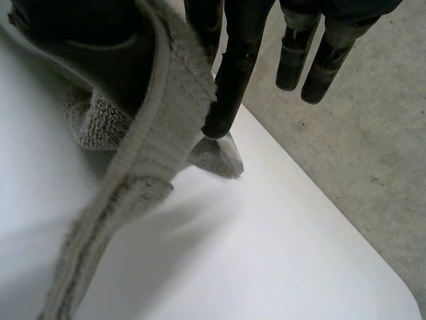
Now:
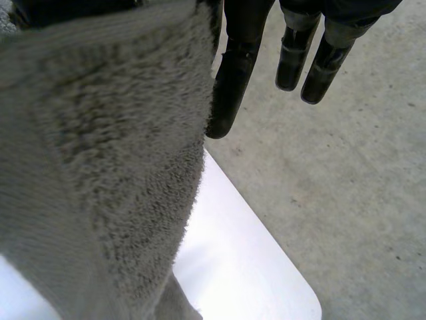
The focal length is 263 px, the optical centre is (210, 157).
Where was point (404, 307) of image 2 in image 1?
out of view
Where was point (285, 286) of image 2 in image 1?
[380, 279]
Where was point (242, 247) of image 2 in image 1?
[329, 237]
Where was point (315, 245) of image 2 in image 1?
[403, 229]
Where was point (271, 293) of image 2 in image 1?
[373, 291]
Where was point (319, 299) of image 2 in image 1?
[409, 287]
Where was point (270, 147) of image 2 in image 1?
[343, 119]
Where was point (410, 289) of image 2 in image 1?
out of view
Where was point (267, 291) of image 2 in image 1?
[369, 289]
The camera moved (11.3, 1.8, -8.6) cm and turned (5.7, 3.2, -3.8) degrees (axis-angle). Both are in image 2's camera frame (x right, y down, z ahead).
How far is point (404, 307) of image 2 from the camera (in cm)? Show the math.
Match in image 1: out of view, so can't triangulate
Depth by eye ≈ 57.8 cm
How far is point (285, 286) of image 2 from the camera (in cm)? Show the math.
Match in image 1: (380, 279)
Lens distortion: small
Corrected for the turn = (380, 279) rotated by (-5.7, -3.2, 3.8) degrees = (359, 319)
Disparity in x = 359 - 285 = 74 px
Pixels from centre = 359 - 210 = 149 px
Depth = (focal length · move right - pixels from centre · move ahead) / disparity = (263 · 11.3 - 149 · (-8.6)) / 74 = (2971.9 - (-1281.4)) / 74 = 4253.3 / 74 = 57.5 cm
